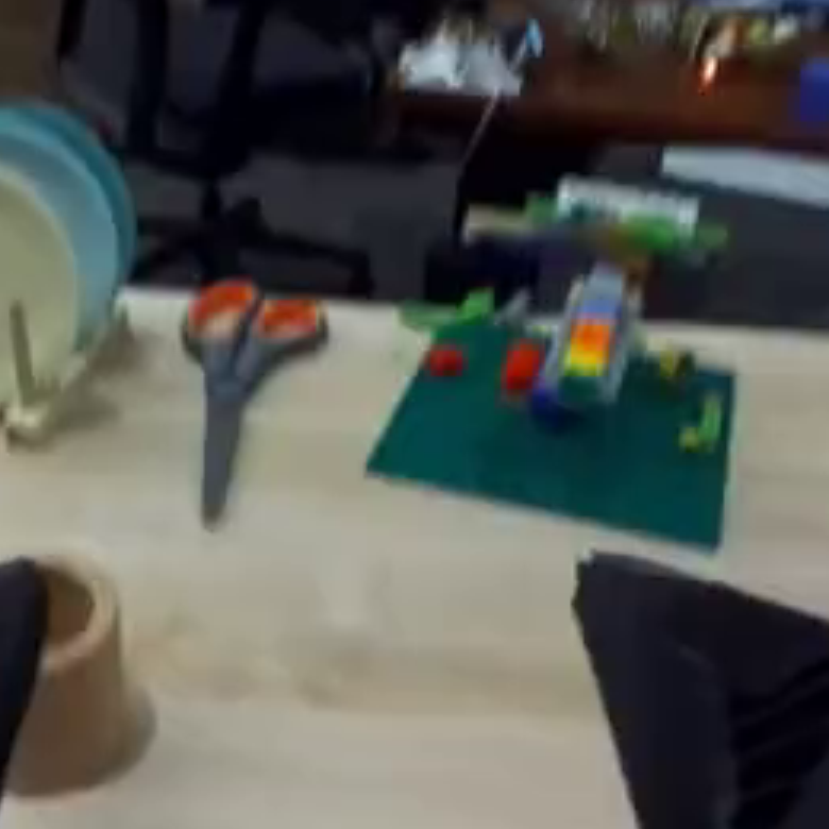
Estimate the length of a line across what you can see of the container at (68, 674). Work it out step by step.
True size ≈ 7.3 cm
Edges: (74, 790), (103, 572)
Apparent size = √((103 − 74)² + (790 − 572)²) = 220 px
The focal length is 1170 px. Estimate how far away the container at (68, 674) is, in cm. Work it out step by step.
Depth = focal length × true size ÷ apparent size = 1170 × 7.3 ÷ 220 = 38.8 cm
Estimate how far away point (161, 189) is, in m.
2.723
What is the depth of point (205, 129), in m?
2.039
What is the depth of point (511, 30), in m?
1.372
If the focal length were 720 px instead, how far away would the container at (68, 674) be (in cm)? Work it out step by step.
Depth = focal length × true size ÷ apparent size = 720 × 7.3 ÷ 220 = 23.9 cm
